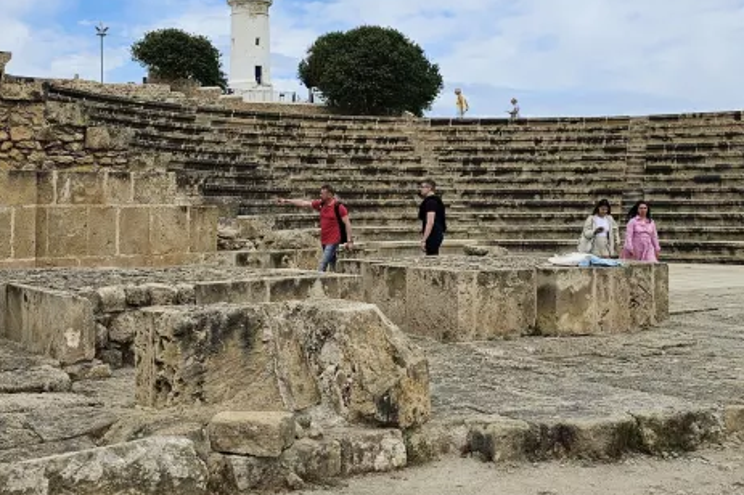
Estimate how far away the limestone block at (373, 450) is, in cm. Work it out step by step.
Opposite edges: (340, 452), (407, 452)
Actual size ≈ 29.0 cm
Apparent size = 407 − 340 = 67 px
Focal length ≈ 1000 px
Depth = focal length × actual size ÷ apparent size = 1000 × 29.0 ÷ 67 = 432.8 cm
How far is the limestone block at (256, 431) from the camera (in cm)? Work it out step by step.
Opposite edges: (207, 434), (295, 434)
Actual size ≈ 36.0 cm
Apparent size = 295 − 207 = 88 px
Depth = focal length × actual size ÷ apparent size = 1000 × 36.0 ÷ 88 = 409.1 cm
